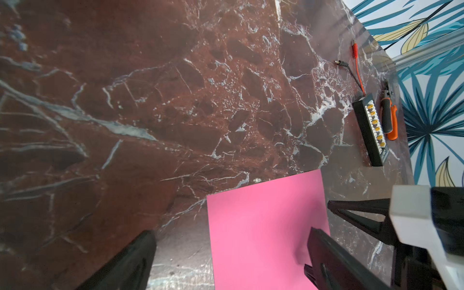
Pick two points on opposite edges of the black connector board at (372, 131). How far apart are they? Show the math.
Physical size: about 14.6 cm
Edge pixels: (361, 97), (383, 165)
Size in pixels = sqrt((383 - 361)^2 + (165 - 97)^2) = 71 px
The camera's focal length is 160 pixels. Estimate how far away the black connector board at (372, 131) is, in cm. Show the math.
Depth = focal length * physical size / size in pixels = 160 * 14.6 / 71 = 32.9 cm
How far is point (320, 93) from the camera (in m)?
0.281
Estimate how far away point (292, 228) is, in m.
0.202
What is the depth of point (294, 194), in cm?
21.3
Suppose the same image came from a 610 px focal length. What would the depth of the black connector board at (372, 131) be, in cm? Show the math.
Depth = focal length * physical size / size in pixels = 610 * 14.6 / 71 = 125.4 cm
